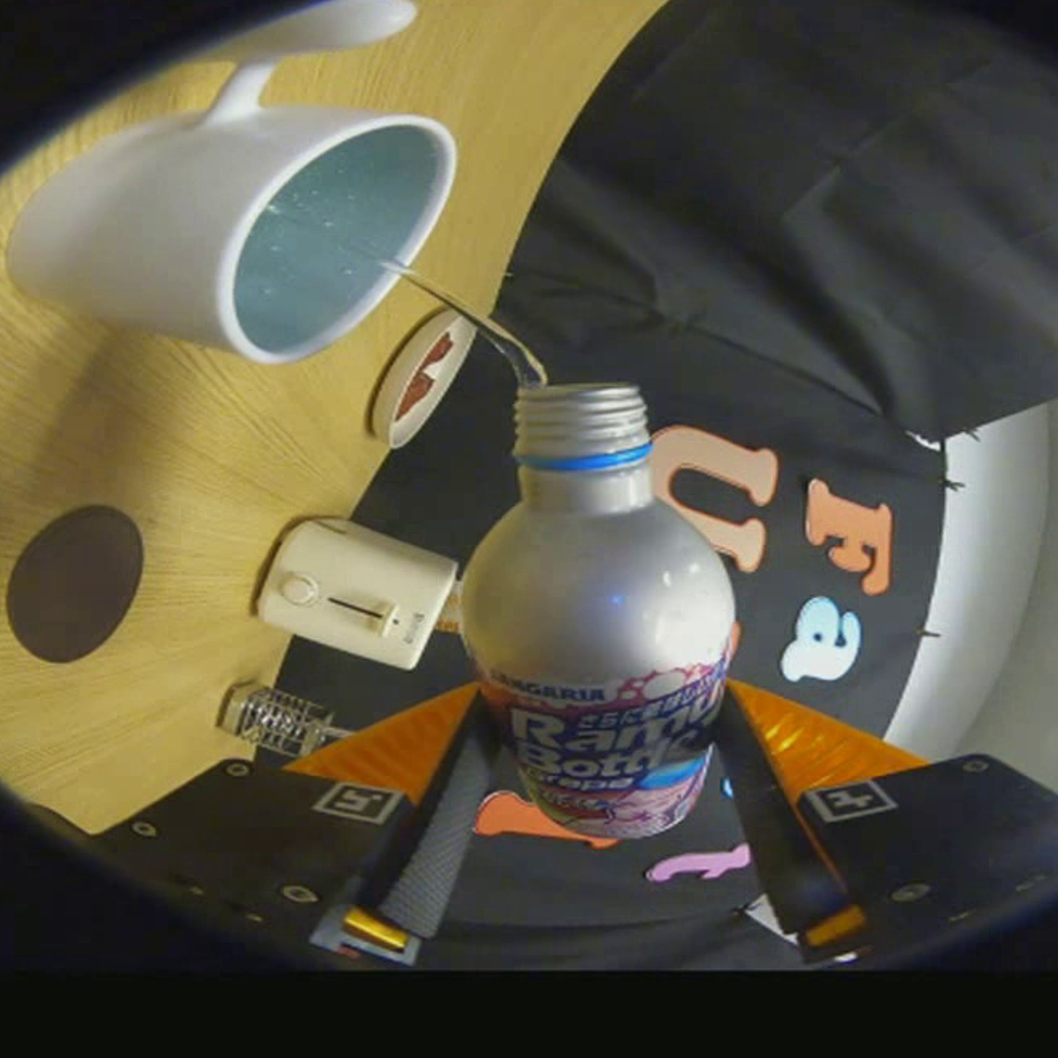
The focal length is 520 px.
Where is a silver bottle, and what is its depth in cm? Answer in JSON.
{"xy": [597, 611], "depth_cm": 9.8}
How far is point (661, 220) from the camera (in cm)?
65.3
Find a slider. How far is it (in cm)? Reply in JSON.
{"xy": [380, 616], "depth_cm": 43.5}
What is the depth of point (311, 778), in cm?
7.6
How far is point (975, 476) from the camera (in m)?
1.18
